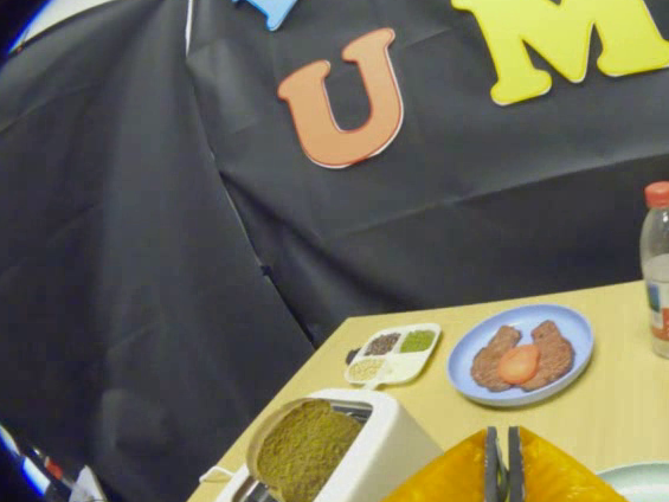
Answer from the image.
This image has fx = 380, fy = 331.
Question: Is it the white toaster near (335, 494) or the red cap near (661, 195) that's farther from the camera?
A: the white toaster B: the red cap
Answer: B

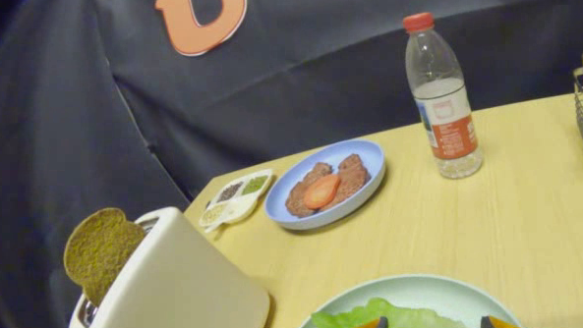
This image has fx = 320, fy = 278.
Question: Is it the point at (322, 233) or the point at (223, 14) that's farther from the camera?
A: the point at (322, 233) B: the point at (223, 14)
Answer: B

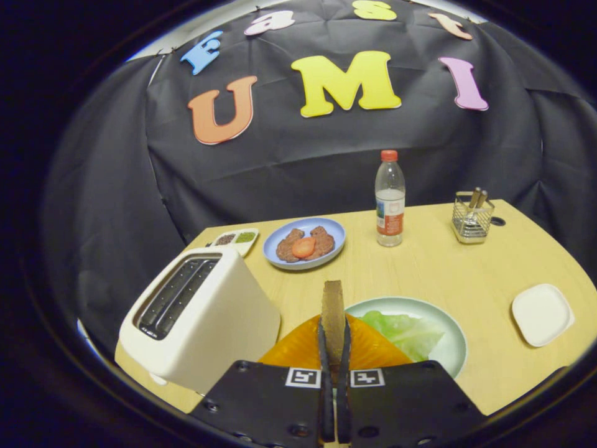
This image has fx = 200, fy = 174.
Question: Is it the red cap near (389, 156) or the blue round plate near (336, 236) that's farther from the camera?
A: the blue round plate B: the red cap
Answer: A

